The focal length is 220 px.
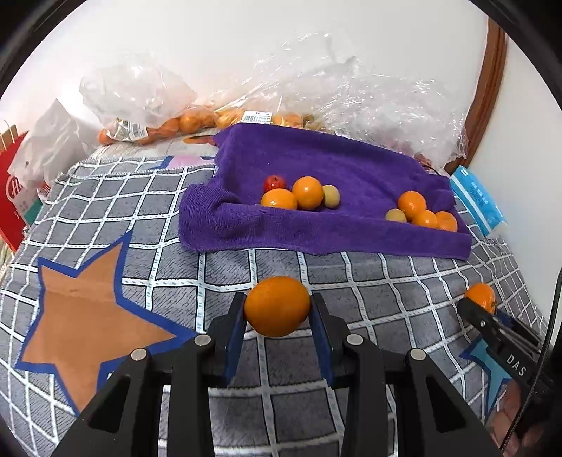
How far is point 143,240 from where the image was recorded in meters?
0.171

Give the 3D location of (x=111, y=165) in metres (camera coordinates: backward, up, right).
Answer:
(-0.233, 0.116, -0.245)

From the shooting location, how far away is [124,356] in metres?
0.103

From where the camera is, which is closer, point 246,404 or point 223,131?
point 246,404

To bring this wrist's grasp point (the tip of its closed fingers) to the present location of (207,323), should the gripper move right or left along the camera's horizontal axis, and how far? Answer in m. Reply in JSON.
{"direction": "left", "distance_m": 0.046}

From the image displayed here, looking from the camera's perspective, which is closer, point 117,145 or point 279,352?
point 279,352

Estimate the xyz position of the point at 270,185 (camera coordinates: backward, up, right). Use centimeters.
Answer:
(-21.8, 6.1, -0.7)

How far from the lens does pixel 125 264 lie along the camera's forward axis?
0.488ft

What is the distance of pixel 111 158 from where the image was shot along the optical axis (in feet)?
0.820

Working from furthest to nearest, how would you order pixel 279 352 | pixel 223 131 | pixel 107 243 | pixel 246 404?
1. pixel 223 131
2. pixel 107 243
3. pixel 279 352
4. pixel 246 404

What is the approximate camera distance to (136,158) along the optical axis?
0.254 metres

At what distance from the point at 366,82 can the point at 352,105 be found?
59 millimetres

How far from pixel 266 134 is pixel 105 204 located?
24.2 centimetres

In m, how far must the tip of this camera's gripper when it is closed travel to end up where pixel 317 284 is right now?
0.053

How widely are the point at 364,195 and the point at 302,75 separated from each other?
262mm

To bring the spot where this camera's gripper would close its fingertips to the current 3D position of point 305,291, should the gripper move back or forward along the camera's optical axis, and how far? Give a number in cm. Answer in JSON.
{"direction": "back", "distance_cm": 2.0}

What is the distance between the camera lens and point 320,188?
211mm

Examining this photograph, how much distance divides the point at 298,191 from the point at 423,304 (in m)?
0.169

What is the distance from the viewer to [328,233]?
17.7 centimetres

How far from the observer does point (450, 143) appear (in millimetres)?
374

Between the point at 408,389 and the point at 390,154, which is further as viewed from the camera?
the point at 390,154

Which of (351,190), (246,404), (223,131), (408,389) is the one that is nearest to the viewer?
(408,389)

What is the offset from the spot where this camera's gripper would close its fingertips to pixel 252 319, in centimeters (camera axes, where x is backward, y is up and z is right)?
(2.7, -0.3, -1.3)

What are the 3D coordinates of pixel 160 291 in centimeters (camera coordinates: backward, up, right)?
(-14.1, -3.5, -8.7)

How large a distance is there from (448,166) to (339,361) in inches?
30.91

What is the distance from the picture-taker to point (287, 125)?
1.080ft

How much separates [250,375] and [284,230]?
11.1 cm
